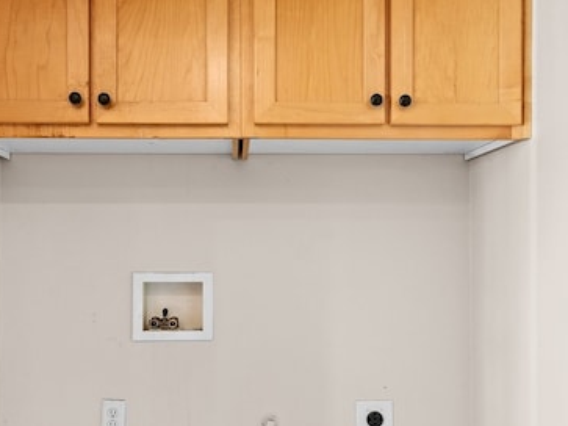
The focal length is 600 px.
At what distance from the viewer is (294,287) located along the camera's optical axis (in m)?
1.70

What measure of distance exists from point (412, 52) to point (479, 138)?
25 cm

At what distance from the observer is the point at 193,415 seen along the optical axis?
5.41ft

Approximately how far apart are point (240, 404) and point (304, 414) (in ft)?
0.61

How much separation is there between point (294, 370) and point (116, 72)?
93 centimetres

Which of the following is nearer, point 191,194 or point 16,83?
point 16,83

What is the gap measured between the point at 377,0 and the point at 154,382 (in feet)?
3.75

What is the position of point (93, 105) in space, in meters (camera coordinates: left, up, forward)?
(0.43, 0.24, 1.35)

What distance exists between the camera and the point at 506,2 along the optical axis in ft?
4.67

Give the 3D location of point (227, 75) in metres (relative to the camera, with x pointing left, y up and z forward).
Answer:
(0.13, 0.31, 1.38)

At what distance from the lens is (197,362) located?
1.66 metres

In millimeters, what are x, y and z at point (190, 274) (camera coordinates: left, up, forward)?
(267, -176, 1672)

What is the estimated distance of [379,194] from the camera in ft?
5.70

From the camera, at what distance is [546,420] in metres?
1.29

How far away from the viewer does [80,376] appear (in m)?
1.63

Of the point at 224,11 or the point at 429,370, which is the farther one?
the point at 429,370

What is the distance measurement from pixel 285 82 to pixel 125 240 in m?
0.65

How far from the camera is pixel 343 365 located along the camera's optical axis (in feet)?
5.55

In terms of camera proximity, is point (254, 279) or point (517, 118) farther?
point (254, 279)

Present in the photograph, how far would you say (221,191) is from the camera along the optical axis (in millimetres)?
1704

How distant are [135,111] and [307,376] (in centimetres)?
87
